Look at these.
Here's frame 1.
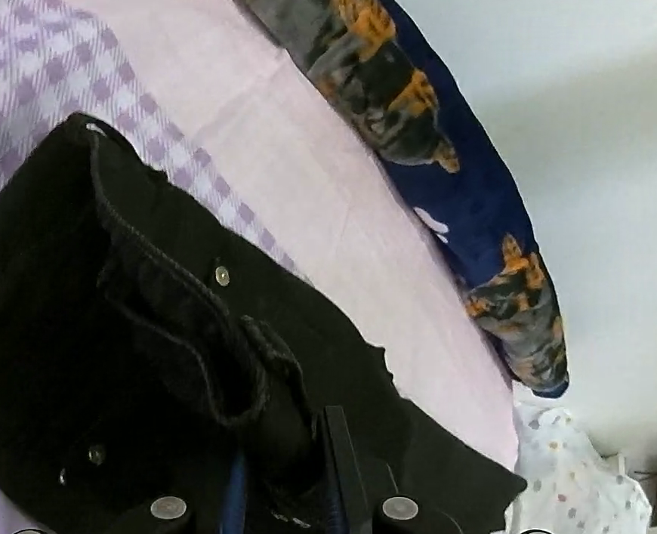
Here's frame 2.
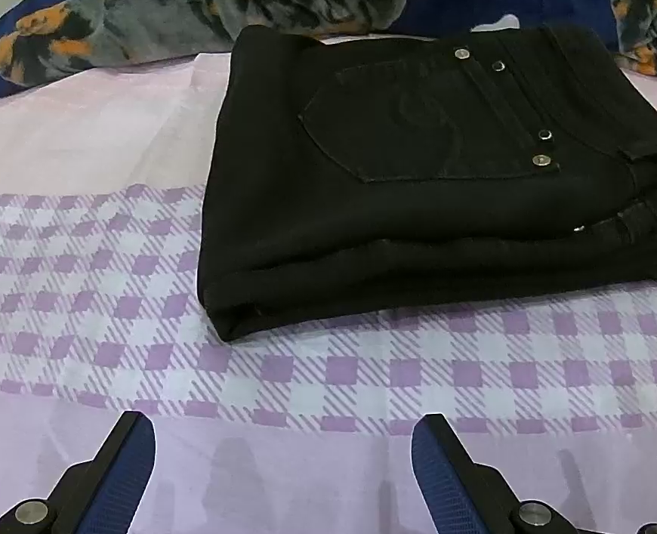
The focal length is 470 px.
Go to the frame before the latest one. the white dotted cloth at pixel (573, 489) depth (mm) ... 1047
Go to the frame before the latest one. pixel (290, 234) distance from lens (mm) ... 351
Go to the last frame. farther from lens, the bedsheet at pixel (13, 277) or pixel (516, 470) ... bedsheet at pixel (13, 277)
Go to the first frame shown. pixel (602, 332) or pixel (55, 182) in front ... pixel (55, 182)
